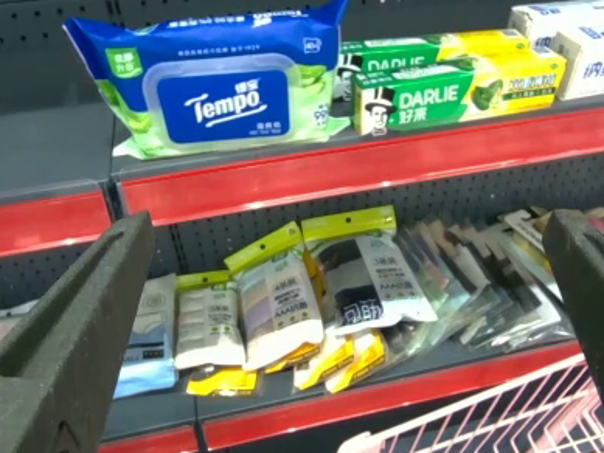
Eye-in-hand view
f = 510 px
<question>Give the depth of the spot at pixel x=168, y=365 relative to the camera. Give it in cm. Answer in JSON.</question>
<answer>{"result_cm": 74.5}</answer>
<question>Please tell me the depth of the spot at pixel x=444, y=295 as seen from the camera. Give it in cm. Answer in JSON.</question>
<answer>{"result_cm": 90.2}</answer>
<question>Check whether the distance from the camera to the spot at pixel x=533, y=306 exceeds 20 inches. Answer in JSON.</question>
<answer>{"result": true}</answer>
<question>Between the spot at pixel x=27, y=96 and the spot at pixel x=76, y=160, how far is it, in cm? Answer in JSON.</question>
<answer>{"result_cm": 14.3}</answer>
